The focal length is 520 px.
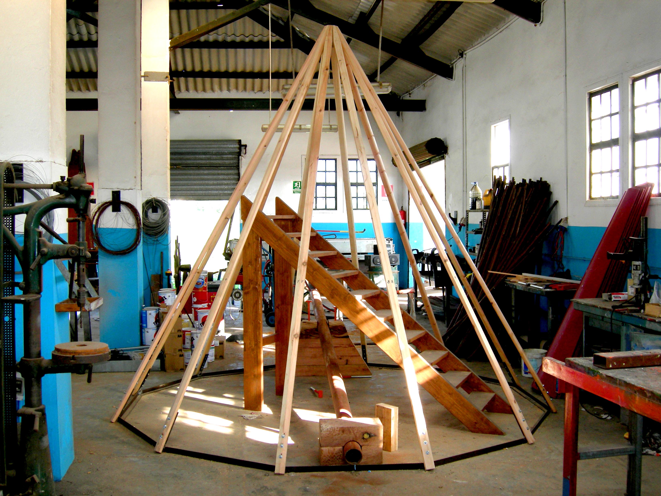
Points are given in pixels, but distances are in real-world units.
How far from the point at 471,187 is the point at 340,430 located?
685 cm

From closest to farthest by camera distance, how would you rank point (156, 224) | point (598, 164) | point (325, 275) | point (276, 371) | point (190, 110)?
point (325, 275) → point (276, 371) → point (598, 164) → point (156, 224) → point (190, 110)

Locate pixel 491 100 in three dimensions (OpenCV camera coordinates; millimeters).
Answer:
(2632, -2411, 8469)

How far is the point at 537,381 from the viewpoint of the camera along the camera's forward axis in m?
4.57

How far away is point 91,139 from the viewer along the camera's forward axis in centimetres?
1282

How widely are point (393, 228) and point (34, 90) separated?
10.7 metres

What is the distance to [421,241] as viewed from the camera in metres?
13.3

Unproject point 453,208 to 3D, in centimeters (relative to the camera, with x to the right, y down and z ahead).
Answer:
(244, -79, 1030)

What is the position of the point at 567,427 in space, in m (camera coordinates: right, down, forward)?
(1.19, 0.91, 2.61)

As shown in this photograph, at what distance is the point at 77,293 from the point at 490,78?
761 centimetres

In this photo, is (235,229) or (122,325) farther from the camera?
(235,229)

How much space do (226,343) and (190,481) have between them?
160 inches

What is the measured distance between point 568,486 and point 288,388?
1.73 metres

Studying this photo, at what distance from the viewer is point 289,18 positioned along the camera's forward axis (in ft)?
20.7

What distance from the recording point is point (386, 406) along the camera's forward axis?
3666 millimetres

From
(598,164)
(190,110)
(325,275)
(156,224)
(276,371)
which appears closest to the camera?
(325,275)

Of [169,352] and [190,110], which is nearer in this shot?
[169,352]

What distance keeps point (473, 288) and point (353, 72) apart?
348cm

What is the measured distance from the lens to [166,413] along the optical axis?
174 inches

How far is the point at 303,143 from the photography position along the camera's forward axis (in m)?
13.2

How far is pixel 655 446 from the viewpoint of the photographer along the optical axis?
12.0 ft

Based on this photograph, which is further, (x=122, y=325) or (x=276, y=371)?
(x=122, y=325)

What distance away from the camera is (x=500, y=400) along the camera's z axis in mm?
4387
